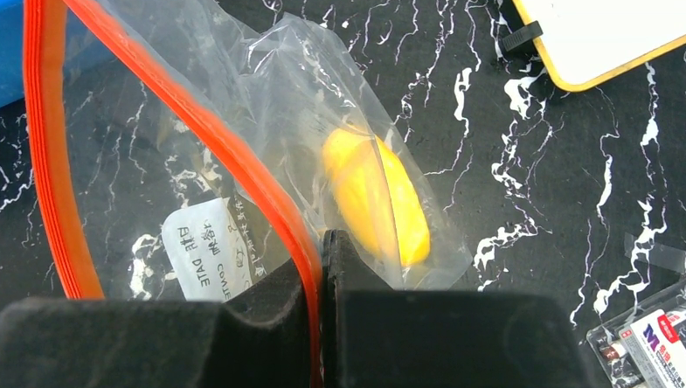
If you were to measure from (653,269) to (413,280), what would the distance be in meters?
0.211

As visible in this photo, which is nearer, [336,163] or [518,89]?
[336,163]

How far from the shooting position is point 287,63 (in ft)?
1.123

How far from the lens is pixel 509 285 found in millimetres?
317

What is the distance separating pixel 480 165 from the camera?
13.15 inches

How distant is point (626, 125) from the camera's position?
0.343 meters

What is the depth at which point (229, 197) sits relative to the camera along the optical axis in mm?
325

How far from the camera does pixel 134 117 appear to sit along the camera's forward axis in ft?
1.130

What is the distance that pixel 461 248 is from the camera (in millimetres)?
322

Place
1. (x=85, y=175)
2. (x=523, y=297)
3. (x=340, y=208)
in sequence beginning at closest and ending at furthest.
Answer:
(x=523, y=297) → (x=340, y=208) → (x=85, y=175)

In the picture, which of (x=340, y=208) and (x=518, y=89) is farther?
(x=518, y=89)

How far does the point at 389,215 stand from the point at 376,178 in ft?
0.099

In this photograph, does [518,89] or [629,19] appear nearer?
[629,19]

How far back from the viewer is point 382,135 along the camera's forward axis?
33.4 cm

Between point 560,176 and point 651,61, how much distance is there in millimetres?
149

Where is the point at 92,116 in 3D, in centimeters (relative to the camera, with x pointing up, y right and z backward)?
(7.1, -22.9, -34.4)

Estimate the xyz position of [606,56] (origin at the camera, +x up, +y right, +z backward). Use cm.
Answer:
(11.1, 21.3, -30.2)

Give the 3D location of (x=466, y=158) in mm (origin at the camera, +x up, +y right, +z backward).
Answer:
(31, 109, -335)

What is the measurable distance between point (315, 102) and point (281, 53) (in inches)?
2.23

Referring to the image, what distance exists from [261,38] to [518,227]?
0.285m

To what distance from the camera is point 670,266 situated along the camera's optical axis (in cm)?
32.1

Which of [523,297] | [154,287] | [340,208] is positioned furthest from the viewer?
[154,287]

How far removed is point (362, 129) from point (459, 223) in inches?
4.56
